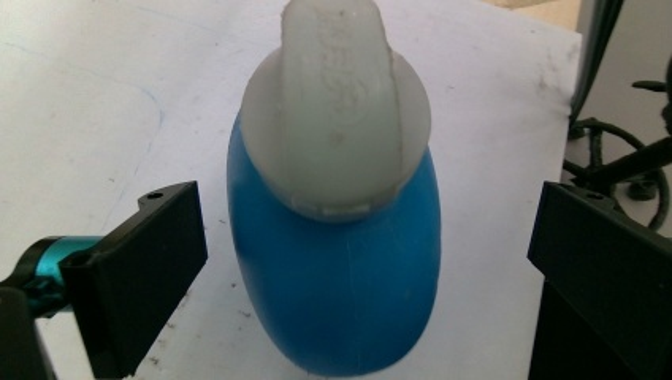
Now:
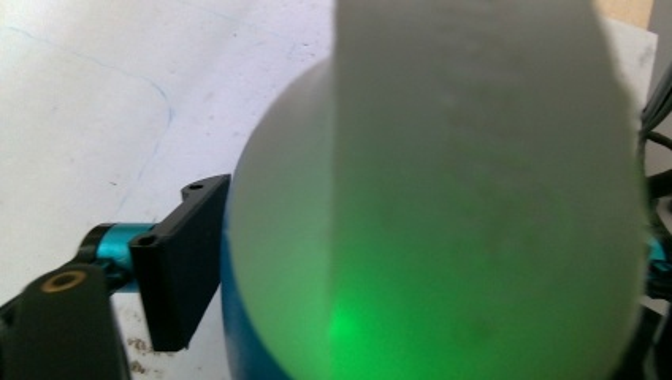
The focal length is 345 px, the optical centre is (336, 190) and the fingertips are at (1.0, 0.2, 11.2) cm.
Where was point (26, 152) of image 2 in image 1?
[27, 155]
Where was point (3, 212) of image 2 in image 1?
[10, 210]
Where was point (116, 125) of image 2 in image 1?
[111, 128]
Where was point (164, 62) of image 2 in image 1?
[153, 70]
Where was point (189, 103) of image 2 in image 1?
[178, 106]
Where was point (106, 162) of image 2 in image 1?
[104, 161]
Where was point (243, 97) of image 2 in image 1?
[226, 99]
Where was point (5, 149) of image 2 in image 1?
[8, 153]
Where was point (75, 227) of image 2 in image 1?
[78, 219]
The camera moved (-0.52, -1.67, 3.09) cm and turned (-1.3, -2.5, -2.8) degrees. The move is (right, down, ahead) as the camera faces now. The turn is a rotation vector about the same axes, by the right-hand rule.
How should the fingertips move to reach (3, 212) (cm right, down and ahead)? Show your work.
Match in image 1: (10, 210)
Lens distortion: small
Corrected for the turn = (10, 210) rotated by (1.3, 2.5, 2.8) degrees = (37, 187)
Disparity in x = 37 - 3 = 34 px
Pixels from centre = 37 - 336 = -299 px
Depth = (focal length · move right - pixels from centre · move ahead) / disparity = (345 · (-0.52) - (-299) · 3.09) / 34 = (-179.4 - (-923.91)) / 34 = 744.51 / 34 = 21.9 cm
Right of the camera ≈ -21.3 cm
Down from the camera ≈ 1.5 cm
From the fingertips = (right, down, depth) - fingertips = (-21.3, 1.5, 21.9) - (1.0, 0.2, 11.2) = (-22.3, 1.3, 10.7) cm
Between the fingers? no
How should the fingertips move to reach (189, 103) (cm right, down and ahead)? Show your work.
Match in image 1: (178, 106)
Lens distortion: small
Corrected for the turn = (178, 106) rotated by (1.3, 2.5, 2.8) degrees = (199, 92)
Disparity in y = 92 - 103 = -11 px
Pixels from centre = 92 - 190 = -98 px
Depth = (focal length · move down - pixels from centre · move ahead) / disparity = (345 · (-1.67) - (-98) · 3.09) / (-11) = (-576.15 - (-302.82)) / (-11) = -273.33 / (-11) = 24.8 cm
Right of the camera = (x - centre x) · depth / focal length = (189 - 336) · 24.8 / 345 = -10.6 cm
Down from the camera = (y - centre y) · depth / focal length = (103 - 190) · 24.8 / 345 = -6.3 cm
From the fingertips = (right, down, depth) - fingertips = (-10.6, -6.3, 24.8) - (1.0, 0.2, 11.2) = (-11.6, -6.5, 13.6) cm
Between the fingers? no
